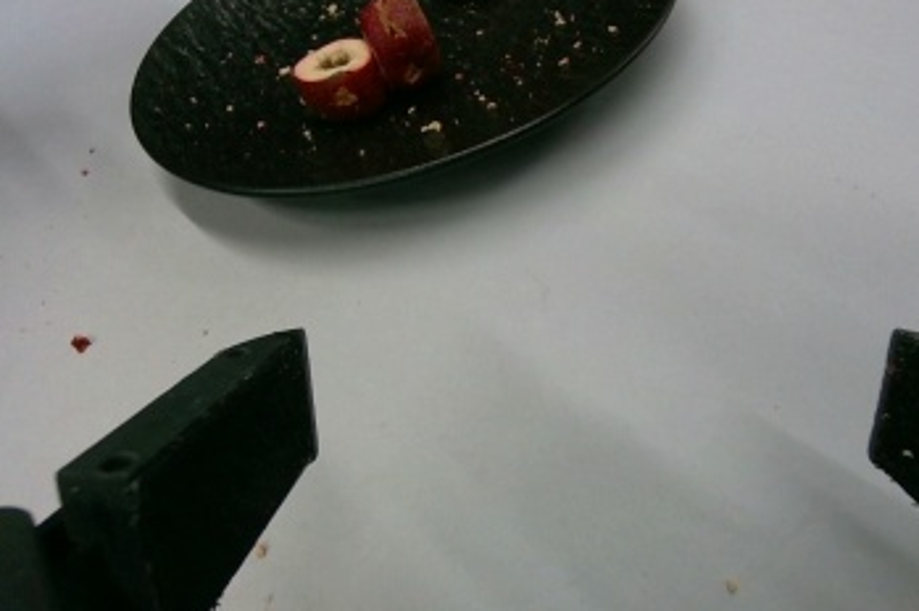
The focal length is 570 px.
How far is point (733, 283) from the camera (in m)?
0.145
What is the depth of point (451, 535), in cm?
12.0
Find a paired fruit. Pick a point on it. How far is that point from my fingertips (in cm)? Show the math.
Where the fingertips would meet: pixel (584, 328), depth: about 11.2 cm
Paired fruit: pixel (364, 59), depth: about 18.6 cm
Ahead = object depth - fingertip depth = 18.6 - 11.2 = 7.4 cm
Right of the fingertips: about -6.6 cm
Down from the fingertips: about -8.3 cm
Total distance = sqrt(ahead^2 + right^2 + down^2) = sqrt(7.4^2 + (-6.6)^2 + (-8.3)^2) = 12.9 cm
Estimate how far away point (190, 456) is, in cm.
6.2
